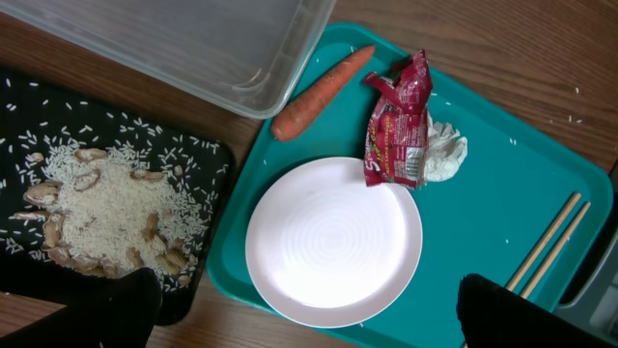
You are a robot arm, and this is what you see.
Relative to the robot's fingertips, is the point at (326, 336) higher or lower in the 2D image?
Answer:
lower
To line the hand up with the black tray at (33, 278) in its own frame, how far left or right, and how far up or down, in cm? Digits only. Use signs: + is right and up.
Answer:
(-26.7, -15.0)
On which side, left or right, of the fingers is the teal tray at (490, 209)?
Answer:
right
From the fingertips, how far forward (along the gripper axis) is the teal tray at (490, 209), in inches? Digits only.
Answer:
9.6
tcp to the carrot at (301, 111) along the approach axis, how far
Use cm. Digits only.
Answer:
21.8
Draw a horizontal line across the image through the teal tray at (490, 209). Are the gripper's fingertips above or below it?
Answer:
below
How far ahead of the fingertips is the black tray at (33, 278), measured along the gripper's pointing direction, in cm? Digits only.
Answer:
15.4
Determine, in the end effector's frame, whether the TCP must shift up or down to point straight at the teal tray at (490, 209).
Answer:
down
